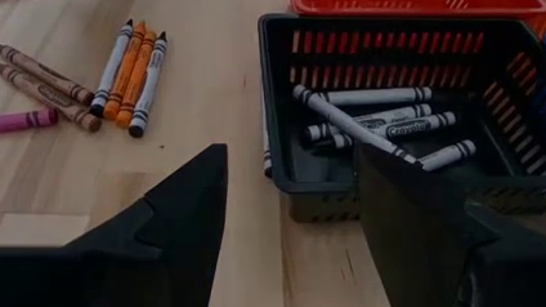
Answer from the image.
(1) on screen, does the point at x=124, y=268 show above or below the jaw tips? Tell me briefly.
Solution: In the frame, the point at x=124, y=268 is below the jaw tips.
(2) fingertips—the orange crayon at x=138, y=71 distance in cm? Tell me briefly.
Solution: 18.1 centimetres.
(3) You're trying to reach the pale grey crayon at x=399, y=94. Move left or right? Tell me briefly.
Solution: Right, judging by the image.
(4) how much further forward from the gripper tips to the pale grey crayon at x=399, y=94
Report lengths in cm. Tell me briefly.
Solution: 14.5 centimetres.
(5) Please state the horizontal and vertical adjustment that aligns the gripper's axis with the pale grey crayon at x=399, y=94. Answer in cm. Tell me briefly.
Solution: Move the gripper 7.5 centimetres right and 3.4 centimetres down.
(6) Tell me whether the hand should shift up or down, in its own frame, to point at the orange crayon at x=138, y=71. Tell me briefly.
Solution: Move the gripper down.
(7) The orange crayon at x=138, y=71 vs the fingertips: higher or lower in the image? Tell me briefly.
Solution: The orange crayon at x=138, y=71 is higher in the image.
